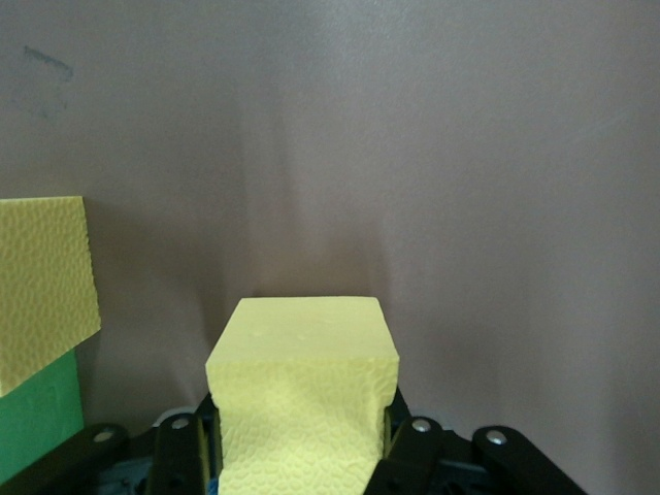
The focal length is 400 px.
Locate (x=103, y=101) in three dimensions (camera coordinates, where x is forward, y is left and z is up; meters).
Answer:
(0.165, 0.096, 0.063)

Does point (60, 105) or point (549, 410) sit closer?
point (60, 105)

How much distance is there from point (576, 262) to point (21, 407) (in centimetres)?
24.0

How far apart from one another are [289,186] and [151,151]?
0.198 feet

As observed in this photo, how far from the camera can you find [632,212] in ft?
0.612

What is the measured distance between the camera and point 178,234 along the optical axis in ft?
0.576

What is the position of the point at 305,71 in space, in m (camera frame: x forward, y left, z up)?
(0.168, 0.012, 0.076)

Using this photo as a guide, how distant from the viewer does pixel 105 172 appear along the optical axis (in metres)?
0.170

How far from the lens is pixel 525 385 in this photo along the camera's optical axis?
197mm

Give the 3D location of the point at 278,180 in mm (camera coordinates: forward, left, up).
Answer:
(174, 24, 31)

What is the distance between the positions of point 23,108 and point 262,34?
10.4cm

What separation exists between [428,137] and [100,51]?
0.141m

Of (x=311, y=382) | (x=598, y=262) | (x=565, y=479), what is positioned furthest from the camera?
(x=598, y=262)

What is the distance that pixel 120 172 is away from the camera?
0.559ft

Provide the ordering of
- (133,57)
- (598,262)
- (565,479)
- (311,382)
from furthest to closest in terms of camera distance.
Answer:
(598,262), (133,57), (311,382), (565,479)

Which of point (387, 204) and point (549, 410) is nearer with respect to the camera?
point (387, 204)

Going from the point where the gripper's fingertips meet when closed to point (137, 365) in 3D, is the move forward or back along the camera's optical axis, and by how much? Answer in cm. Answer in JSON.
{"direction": "forward", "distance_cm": 2.0}

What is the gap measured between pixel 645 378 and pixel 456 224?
0.129 m

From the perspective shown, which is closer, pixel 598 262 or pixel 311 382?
pixel 311 382

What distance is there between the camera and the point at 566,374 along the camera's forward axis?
198 mm

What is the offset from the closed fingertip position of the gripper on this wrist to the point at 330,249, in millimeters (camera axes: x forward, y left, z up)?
(16, -9, 64)

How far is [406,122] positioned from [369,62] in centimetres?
3.0

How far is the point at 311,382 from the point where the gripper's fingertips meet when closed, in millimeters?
46

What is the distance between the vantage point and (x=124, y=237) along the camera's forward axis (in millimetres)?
175

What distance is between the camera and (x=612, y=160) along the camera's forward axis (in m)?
0.182

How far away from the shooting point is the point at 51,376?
0.538 ft

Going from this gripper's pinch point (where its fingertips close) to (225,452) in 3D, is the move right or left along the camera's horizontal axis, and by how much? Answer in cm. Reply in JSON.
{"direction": "left", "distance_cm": 2.5}
